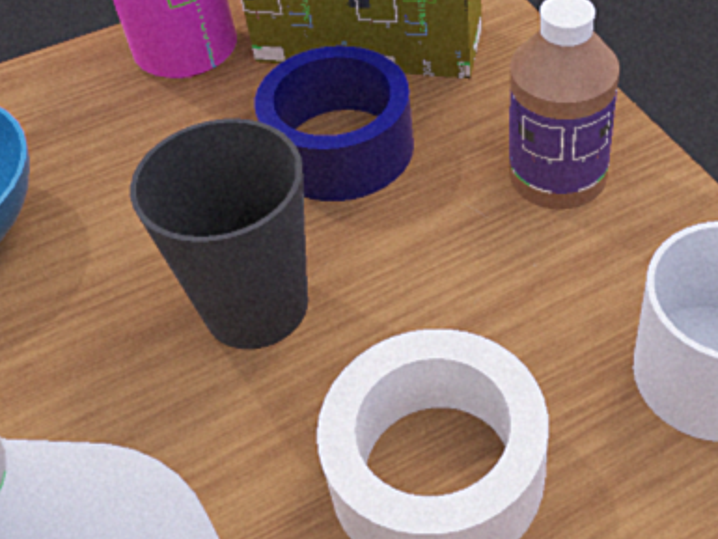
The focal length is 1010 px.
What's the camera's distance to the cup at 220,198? 586 mm
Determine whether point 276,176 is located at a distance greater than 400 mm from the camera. yes
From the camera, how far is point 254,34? 735 mm
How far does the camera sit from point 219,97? 735 mm
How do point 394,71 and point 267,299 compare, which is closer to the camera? point 267,299
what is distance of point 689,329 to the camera 561 mm
